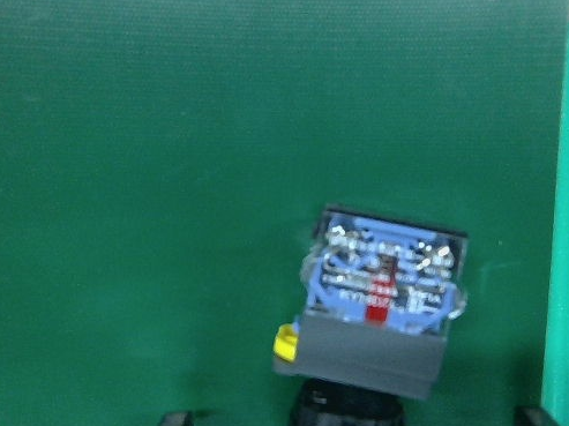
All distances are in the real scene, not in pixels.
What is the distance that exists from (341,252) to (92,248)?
0.208ft

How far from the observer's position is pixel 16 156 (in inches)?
5.37

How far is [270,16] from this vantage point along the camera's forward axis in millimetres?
134

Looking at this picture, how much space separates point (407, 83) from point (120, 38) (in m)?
0.072

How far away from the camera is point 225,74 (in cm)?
13.5

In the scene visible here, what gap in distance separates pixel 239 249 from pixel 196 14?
0.059 m

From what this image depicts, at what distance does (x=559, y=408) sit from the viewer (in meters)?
0.212

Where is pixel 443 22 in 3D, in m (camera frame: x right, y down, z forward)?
(0.040, -0.048, 0.134)

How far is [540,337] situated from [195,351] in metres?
0.093

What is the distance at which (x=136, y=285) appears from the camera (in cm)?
14.0

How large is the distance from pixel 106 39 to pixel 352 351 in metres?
0.099

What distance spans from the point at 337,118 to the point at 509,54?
46 mm

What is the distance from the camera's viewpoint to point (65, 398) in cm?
14.4

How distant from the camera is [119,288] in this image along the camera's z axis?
0.140m

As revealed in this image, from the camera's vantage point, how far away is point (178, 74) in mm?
135

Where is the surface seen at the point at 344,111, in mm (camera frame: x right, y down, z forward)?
(15, -26, 136)

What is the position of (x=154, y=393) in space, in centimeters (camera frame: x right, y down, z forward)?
(-3.5, 4.8, 14.4)

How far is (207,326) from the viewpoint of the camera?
0.142 m
